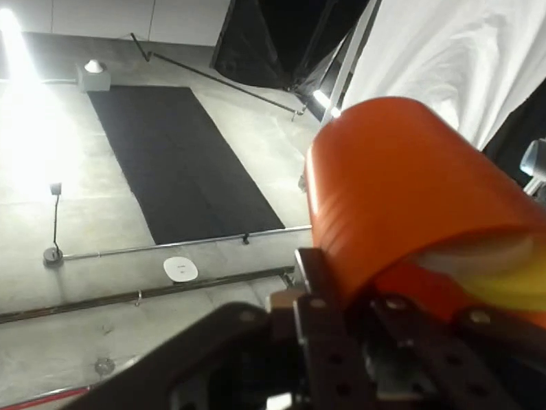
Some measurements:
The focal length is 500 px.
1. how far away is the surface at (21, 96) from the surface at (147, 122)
A string stretched from the surface at (147, 122) to the surface at (21, 96) would measure 1.13 metres.
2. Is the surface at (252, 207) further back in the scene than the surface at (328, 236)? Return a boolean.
True
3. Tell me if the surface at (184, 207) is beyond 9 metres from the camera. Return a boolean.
False
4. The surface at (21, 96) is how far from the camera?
Judging by eye, the surface at (21, 96) is 4.43 metres from the camera.
